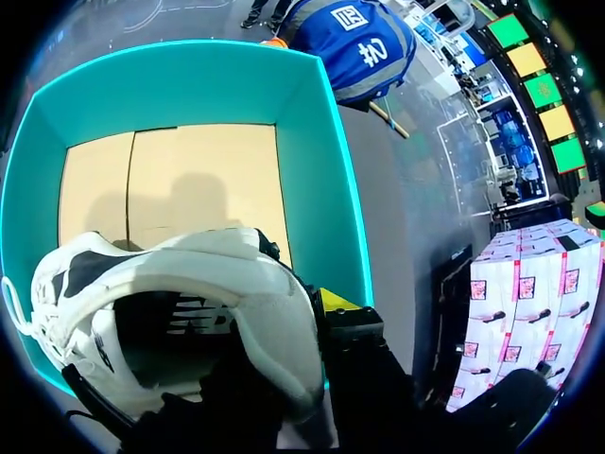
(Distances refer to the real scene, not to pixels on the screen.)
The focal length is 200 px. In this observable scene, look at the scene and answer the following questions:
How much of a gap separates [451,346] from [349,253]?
2.746 meters

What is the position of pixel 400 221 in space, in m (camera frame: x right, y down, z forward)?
(0.197, 0.006, 0.380)

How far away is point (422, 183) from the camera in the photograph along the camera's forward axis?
1.846 m

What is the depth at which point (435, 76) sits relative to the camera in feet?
10.235

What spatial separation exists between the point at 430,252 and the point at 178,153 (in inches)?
84.59

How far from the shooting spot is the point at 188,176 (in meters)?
0.213

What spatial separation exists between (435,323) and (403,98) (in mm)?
2813

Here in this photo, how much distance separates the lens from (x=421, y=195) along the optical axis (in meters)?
1.799

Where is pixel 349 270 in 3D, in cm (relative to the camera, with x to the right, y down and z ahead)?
(3.5, 4.0, 15.1)

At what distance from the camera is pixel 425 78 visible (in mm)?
2973

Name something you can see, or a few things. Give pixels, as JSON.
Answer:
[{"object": "white shoe", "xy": [189, 294]}]

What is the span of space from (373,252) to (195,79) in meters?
0.360

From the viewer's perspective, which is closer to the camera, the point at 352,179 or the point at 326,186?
the point at 352,179

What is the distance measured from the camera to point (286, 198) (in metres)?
0.249

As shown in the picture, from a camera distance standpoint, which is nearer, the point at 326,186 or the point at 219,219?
the point at 326,186

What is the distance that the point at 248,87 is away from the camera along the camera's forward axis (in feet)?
0.600

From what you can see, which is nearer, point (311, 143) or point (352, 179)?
point (352, 179)

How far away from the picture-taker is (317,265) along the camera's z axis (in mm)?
196
